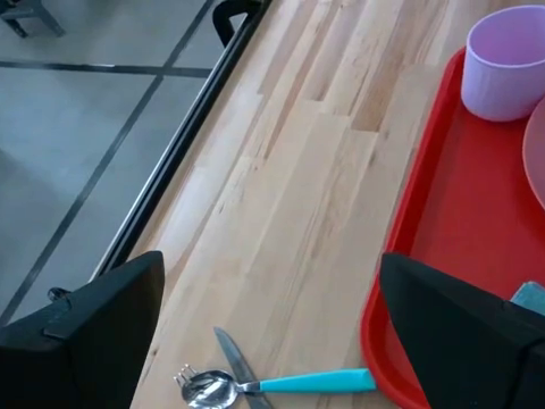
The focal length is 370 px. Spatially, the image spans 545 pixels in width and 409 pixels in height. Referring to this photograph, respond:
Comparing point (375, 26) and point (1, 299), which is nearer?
point (375, 26)

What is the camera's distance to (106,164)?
2.023m

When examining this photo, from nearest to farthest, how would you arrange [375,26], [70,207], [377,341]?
[377,341] < [375,26] < [70,207]

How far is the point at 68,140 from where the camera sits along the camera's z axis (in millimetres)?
2251

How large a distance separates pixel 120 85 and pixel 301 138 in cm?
220.7

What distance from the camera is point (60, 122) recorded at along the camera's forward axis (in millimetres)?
2380

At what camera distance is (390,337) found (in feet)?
1.185

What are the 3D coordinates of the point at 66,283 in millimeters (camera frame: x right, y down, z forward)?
(-998, 382, 1696)

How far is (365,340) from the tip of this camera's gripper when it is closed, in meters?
0.277

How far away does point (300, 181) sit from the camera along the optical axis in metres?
0.486

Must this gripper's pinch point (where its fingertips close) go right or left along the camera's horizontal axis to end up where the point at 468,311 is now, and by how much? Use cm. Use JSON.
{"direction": "right", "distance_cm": 3.6}

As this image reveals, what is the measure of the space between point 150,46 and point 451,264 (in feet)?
8.440

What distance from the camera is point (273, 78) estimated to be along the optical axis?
1.970 ft

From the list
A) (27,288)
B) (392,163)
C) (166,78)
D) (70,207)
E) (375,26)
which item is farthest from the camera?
(166,78)

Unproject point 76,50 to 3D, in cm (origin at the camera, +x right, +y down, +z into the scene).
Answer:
(-153.3, -120.5, 275.3)

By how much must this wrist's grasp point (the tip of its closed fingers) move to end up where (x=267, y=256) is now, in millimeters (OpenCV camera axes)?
(-9, 43, 337)

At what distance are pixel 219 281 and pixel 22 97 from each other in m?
3.067

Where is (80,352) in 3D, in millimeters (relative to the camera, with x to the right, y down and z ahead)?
(-33, 25, 60)

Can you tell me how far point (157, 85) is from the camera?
2213 mm

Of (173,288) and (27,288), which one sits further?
(27,288)

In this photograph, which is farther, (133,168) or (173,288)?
(133,168)

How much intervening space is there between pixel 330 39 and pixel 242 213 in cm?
33.3

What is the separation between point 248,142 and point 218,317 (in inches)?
10.12

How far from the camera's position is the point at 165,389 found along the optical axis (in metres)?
0.403

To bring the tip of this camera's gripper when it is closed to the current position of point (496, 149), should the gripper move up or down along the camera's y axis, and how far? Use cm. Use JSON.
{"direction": "up", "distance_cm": 8.1}

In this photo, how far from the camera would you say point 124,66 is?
7.999ft

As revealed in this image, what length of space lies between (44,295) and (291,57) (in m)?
1.724
